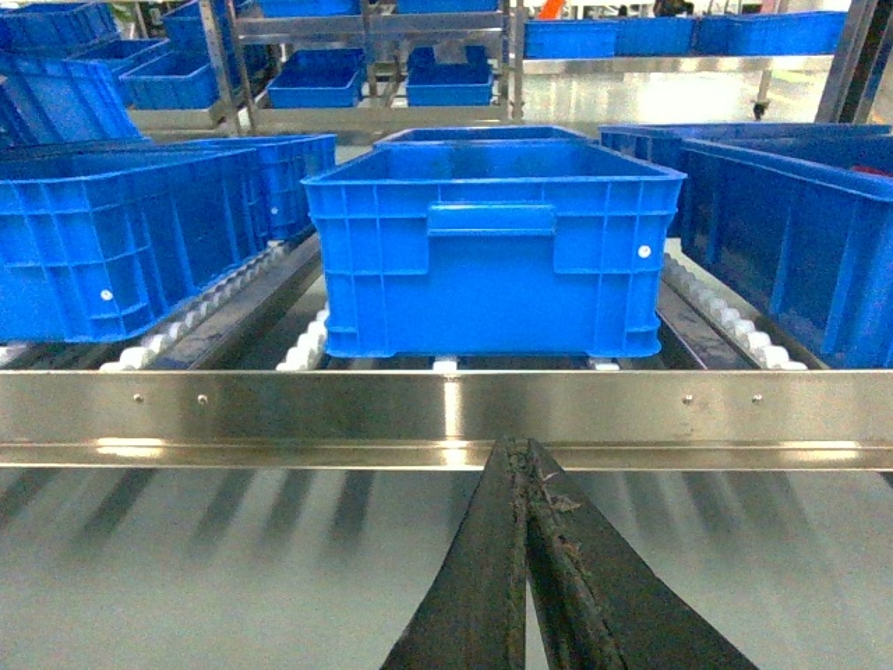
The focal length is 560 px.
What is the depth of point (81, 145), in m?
1.060
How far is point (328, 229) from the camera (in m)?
0.469
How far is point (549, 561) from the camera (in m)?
0.071
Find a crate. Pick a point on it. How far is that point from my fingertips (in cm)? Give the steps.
Where the fingertips would meet: at (504, 472), depth: about 10.1 cm
Crate: at (491, 244), depth: about 46.2 cm
Forward = object depth - fingertip depth = 46.2 - 10.1 = 36.1 cm
Right of the fingertips: about 2.1 cm
Down from the fingertips: about -10.8 cm
Distance = sqrt(forward^2 + right^2 + down^2) = sqrt(36.1^2 + 2.1^2 + (-10.8)^2) = 37.7 cm
